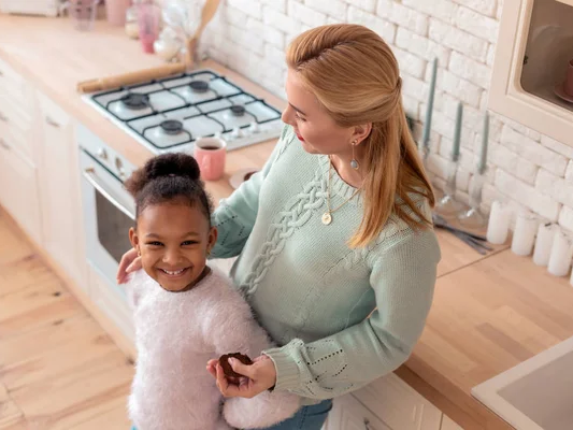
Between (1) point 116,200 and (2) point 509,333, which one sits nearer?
(2) point 509,333

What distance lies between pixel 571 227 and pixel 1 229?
8.74 feet

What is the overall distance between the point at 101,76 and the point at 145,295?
141 cm

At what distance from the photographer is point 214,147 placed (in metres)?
2.45

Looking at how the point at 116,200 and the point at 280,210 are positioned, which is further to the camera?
the point at 116,200

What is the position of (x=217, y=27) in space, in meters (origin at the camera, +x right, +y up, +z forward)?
(-0.26, 0.72, 3.24)

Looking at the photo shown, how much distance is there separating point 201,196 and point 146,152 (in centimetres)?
88

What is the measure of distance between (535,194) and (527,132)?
16 centimetres

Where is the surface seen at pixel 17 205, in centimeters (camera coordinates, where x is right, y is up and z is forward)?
(-115, 4, 360)

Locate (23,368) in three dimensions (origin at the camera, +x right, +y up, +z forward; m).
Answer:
(-0.95, -0.56, 3.05)

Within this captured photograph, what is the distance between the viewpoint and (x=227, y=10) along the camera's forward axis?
3.16 meters

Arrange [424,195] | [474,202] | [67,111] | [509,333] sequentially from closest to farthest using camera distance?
[424,195] < [509,333] < [474,202] < [67,111]

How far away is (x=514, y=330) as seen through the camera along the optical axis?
1888mm

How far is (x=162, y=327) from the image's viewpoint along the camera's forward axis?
1.78 metres

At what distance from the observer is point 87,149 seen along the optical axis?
9.23 feet

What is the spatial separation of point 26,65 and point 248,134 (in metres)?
0.93

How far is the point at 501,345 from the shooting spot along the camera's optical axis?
6.02 ft

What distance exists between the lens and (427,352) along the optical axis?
70.9 inches

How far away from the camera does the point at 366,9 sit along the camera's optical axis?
252 cm

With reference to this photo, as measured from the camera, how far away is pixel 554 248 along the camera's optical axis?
206 centimetres

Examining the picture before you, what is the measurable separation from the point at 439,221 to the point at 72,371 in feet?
5.00

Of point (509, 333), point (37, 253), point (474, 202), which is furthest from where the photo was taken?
point (37, 253)

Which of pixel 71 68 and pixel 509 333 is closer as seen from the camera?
pixel 509 333
